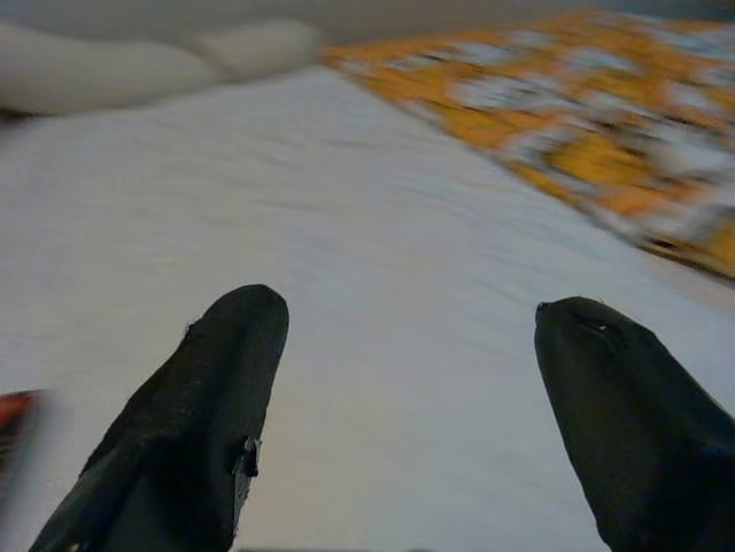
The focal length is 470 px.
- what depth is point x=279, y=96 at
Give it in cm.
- I'd say 91.6 cm.
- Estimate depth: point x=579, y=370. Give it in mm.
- Approximately 82 mm.
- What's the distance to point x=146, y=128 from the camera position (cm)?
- The depth is 84.5 cm.
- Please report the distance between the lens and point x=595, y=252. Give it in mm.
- It's roughly 443 mm from the lens.
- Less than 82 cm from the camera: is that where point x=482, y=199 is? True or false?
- true
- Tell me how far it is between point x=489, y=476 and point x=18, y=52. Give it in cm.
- Roughly 111.1 cm in a straight line.
